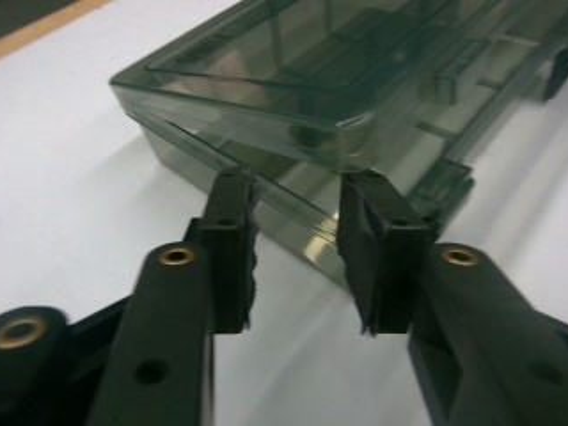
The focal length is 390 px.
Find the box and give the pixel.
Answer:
[322,80]

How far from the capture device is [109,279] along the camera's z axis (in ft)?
0.509

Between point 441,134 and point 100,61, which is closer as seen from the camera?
point 441,134

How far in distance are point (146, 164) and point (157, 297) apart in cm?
15.0

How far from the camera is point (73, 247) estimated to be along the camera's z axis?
16.8 centimetres

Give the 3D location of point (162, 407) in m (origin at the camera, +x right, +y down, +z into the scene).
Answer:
(-0.014, 0.023, 0.045)

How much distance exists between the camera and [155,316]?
59 mm

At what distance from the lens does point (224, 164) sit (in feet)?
0.430

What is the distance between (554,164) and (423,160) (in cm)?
5.4

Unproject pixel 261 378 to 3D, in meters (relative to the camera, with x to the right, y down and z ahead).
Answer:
(-0.007, 0.054, 0.125)

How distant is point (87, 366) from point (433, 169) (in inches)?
4.17

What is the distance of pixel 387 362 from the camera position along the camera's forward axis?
12.4 centimetres

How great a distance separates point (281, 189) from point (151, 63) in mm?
104

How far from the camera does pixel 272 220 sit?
15.0 centimetres

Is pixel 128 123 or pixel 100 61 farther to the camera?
pixel 100 61

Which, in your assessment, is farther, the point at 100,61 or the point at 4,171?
the point at 100,61

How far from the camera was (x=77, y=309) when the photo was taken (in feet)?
0.484

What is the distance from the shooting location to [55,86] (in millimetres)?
259
